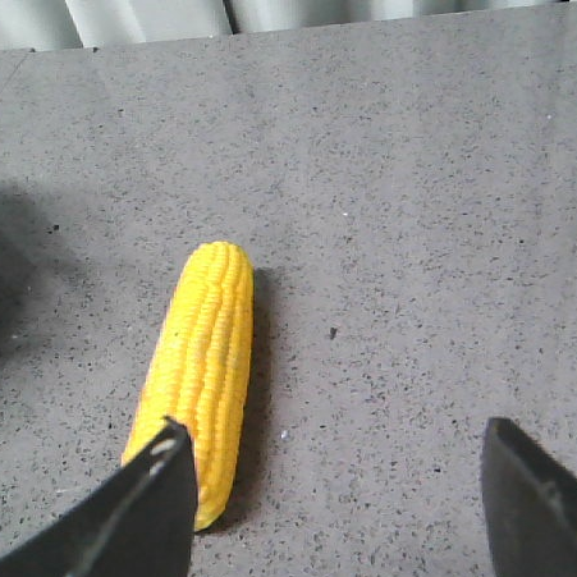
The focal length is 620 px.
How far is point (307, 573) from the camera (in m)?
0.274
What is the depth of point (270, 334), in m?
0.361
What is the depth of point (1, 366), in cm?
37.1
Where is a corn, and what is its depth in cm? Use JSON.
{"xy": [195, 387], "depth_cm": 28.5}
